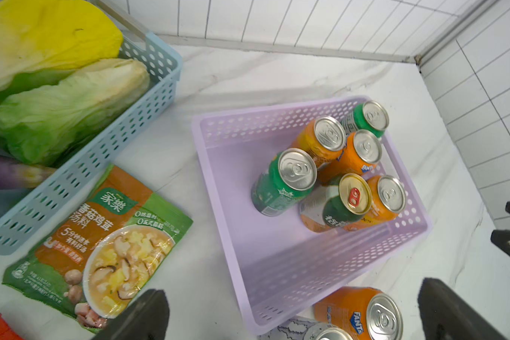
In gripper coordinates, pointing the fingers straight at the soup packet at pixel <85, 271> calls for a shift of 21.8cm to the left and 14.9cm down.
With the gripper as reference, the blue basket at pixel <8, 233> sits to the left.
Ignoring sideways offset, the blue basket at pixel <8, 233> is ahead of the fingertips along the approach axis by 12.2cm.
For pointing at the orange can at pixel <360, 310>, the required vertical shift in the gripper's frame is down.
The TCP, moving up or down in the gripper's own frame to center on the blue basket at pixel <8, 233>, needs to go 8.5cm down.
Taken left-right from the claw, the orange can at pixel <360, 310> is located 9.3cm to the right.
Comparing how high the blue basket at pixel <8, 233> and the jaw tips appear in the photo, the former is higher.
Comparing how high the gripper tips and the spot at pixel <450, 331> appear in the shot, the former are higher.
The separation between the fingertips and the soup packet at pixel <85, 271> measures 29.7cm.
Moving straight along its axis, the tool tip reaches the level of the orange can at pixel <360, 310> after 12.2cm.
